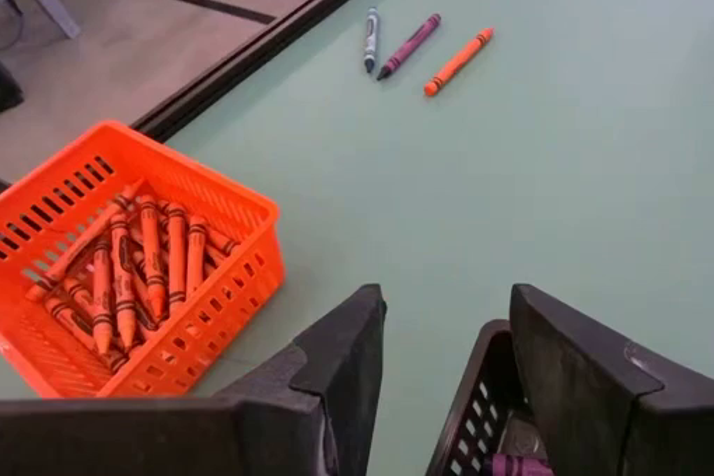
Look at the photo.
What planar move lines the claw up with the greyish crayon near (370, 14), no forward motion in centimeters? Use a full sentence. Depth aside, aligning with the greyish crayon near (370, 14) needs a move of 4 centimetres to the left and 9 centimetres up.
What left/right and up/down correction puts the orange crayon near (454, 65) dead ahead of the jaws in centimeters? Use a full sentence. To point right at the orange crayon near (454, 65), I need to shift 2 centimetres to the right and 5 centimetres up.
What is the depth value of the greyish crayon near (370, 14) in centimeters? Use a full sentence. The distance from the camera to the greyish crayon near (370, 14) is 37 centimetres.
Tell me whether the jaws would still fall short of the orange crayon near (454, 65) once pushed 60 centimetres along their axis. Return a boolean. false
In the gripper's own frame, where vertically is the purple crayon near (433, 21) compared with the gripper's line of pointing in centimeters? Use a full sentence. The up/down offset of the purple crayon near (433, 21) from the tool axis, in the gripper's frame, is 9 centimetres up.
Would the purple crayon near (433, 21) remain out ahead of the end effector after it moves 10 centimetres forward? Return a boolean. true
